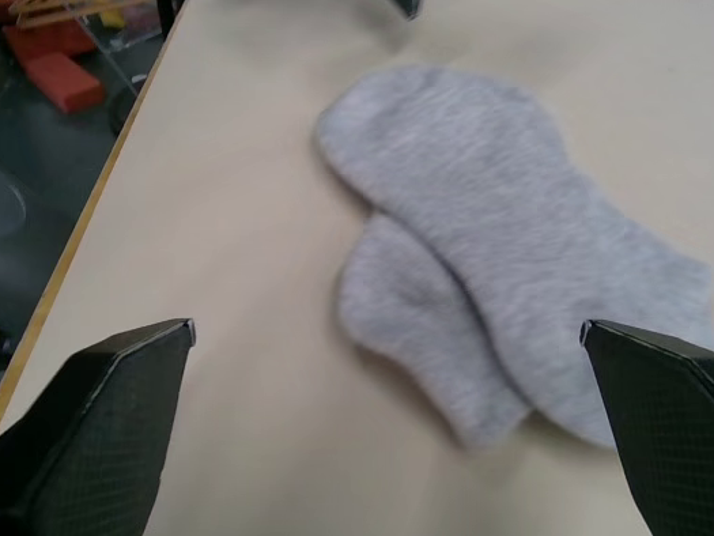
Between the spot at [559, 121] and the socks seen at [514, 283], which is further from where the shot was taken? the spot at [559, 121]
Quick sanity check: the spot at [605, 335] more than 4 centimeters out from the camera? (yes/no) yes
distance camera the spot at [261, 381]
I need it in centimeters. 13.7 centimeters
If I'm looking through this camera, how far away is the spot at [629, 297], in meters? 0.150 meters
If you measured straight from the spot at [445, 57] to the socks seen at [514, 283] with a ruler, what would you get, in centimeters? 13.8 centimeters
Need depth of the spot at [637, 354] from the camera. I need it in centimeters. 8.2 centimeters
